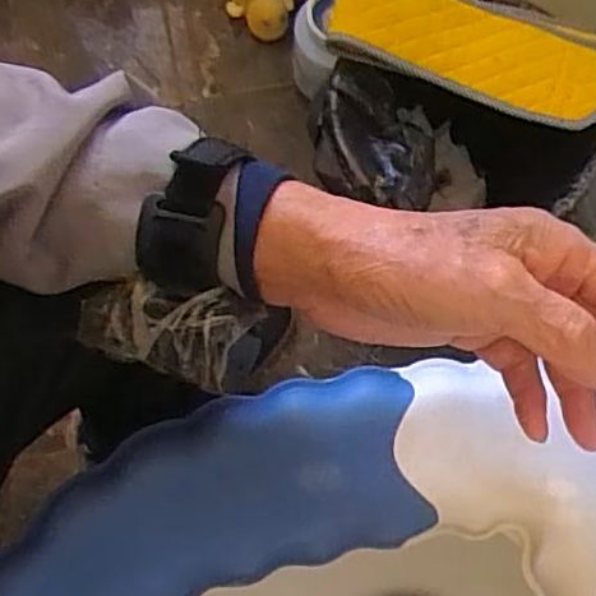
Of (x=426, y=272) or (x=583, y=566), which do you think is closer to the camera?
(x=426, y=272)

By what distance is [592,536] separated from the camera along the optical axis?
1.229ft

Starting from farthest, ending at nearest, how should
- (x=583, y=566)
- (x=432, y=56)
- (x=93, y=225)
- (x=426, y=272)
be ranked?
(x=432, y=56) > (x=583, y=566) > (x=93, y=225) > (x=426, y=272)

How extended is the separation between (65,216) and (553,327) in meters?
0.200

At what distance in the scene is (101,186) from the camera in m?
0.305

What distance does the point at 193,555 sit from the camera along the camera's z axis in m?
0.390

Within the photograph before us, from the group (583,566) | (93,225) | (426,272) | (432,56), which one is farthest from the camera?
(432,56)

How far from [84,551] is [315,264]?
0.209 metres

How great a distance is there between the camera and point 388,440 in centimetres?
39.0

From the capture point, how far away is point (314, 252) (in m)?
0.292

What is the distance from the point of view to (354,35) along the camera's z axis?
609 mm

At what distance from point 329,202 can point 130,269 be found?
92 millimetres

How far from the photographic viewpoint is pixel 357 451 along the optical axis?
0.391m

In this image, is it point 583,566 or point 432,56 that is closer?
point 583,566

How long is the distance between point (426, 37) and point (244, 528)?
0.445m

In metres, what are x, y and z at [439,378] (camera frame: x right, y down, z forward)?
(0.078, 0.044, 0.410)

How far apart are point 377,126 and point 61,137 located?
38.6 cm

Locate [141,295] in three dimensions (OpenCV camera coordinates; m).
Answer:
(-0.067, -0.001, 0.319)

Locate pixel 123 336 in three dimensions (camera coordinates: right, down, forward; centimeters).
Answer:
(-7.7, 1.7, 32.6)

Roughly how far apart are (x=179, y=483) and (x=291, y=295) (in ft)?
0.466

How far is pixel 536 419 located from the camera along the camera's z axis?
0.324 m

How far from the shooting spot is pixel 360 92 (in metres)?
0.641
